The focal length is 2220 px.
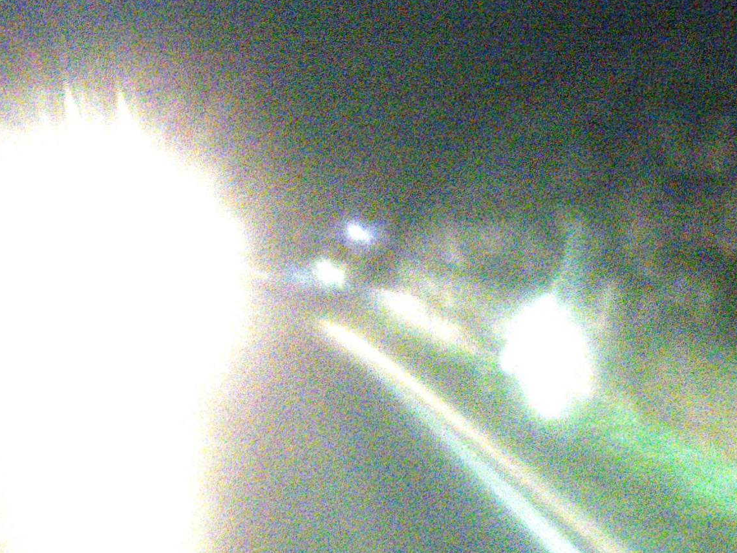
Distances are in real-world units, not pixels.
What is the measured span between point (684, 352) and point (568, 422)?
2.32 metres

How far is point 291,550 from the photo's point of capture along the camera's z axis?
460 inches

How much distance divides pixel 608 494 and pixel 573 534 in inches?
53.6

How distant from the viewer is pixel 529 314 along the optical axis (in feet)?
57.5

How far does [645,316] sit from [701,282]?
2.11 meters

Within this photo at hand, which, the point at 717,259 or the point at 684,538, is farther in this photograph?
the point at 717,259

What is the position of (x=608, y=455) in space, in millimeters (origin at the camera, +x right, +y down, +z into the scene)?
(1619, 1193, 14968)

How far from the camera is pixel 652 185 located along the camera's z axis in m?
17.5

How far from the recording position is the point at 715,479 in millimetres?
12834

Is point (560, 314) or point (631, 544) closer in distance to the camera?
point (631, 544)

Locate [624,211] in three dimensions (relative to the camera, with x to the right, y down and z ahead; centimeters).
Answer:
(224, -57, 1945)

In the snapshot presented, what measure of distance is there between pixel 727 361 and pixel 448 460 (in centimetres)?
346

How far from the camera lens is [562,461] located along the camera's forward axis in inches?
594

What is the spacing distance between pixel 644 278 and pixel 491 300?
1.24 m

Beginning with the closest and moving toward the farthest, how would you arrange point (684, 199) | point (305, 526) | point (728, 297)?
point (305, 526) < point (728, 297) < point (684, 199)

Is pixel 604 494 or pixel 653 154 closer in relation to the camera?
pixel 604 494

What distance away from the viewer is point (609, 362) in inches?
737

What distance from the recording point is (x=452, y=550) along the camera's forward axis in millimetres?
11520

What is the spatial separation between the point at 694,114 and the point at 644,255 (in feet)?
5.34

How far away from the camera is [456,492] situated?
14.4 meters

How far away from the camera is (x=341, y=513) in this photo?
1294cm

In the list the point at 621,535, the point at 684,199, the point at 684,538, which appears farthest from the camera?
the point at 684,199

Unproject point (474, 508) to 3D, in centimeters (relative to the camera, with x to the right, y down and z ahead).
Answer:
(64, 138, 1332)
